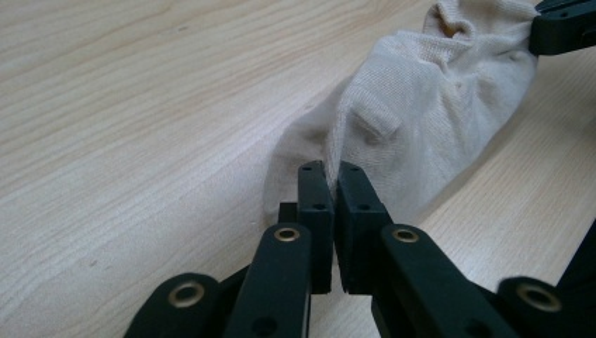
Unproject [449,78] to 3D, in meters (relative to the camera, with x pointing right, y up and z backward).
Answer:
(0.076, 0.046, -0.153)

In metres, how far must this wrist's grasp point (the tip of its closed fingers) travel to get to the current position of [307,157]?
0.047

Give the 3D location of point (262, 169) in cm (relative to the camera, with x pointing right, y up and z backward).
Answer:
(-1.8, 0.0, -15.6)

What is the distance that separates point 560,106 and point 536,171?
2.67 inches

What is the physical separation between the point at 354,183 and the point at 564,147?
0.188 meters

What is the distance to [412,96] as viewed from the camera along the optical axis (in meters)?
0.131

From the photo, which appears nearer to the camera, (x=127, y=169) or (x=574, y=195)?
(x=127, y=169)

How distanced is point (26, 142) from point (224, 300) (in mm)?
146

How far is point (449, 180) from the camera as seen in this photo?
15.4 centimetres

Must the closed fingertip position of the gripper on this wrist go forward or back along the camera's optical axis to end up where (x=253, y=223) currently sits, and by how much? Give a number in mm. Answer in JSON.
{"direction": "forward", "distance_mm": 29}

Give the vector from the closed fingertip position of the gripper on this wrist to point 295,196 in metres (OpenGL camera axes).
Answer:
(-0.011, -0.005, -0.031)

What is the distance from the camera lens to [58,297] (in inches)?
4.66

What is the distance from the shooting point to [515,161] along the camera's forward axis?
18.4cm

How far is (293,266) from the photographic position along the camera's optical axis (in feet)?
0.201

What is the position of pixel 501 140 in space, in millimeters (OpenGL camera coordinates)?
(128, 18, -191)

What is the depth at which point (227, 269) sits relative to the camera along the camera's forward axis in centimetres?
13.2

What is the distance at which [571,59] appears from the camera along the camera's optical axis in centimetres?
24.0

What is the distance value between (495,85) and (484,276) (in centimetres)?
9.9

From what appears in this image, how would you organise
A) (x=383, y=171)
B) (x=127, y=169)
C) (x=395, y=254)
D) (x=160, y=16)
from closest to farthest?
1. (x=395, y=254)
2. (x=383, y=171)
3. (x=127, y=169)
4. (x=160, y=16)

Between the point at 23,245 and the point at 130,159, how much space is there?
0.053 metres

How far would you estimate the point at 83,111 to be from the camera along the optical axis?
0.156 m

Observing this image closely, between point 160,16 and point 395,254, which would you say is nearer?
point 395,254

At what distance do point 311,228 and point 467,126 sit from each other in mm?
115

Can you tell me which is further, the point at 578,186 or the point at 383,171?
the point at 578,186

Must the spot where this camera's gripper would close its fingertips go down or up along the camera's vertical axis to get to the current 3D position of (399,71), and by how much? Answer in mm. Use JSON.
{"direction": "up", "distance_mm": 50}

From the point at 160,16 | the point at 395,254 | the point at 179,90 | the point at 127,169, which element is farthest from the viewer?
the point at 160,16

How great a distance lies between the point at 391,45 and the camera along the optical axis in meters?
0.146
